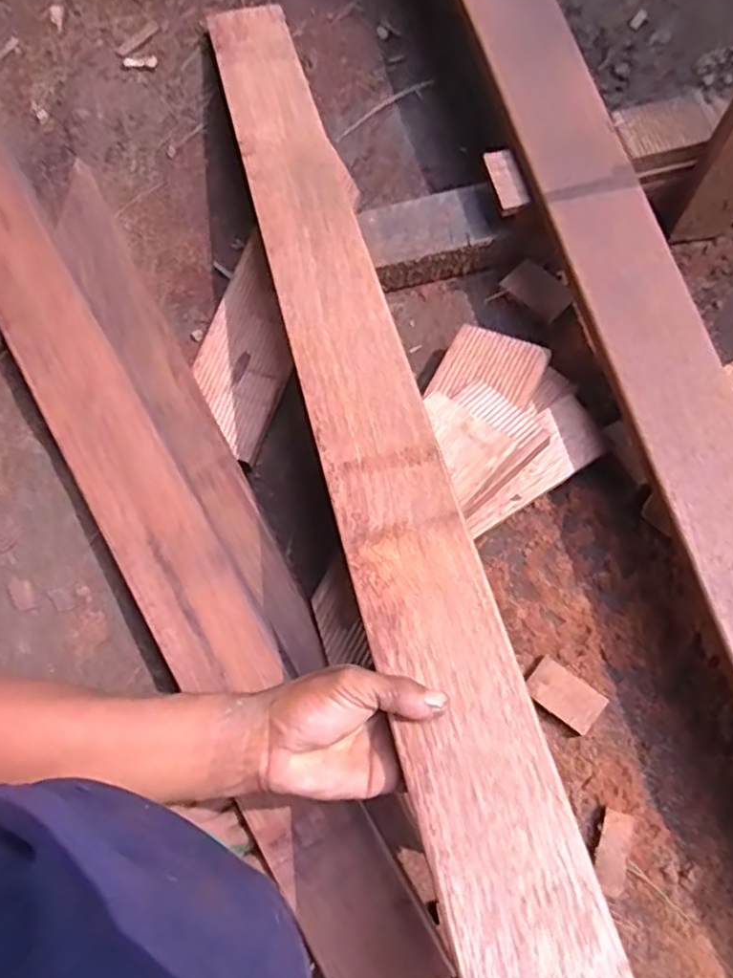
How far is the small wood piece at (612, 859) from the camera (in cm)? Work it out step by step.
Endpoints: (619, 811), (606, 897)
Physical size ≈ 6.9 cm
Size in the image = √((619 − 606)² + (897 − 811)²) = 87 px
Focal length ≈ 670 px
Depth = focal length × physical size / size in the image = 670 × 6.9 / 87 = 53.1 cm
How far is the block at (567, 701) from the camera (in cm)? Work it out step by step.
Endpoints: (531, 671), (597, 720)
Physical size ≈ 7.0 cm
Size in the image = √((597 − 531)² + (720 − 671)²) = 82 px
Depth = focal length × physical size / size in the image = 670 × 7.0 / 82 = 57.2 cm
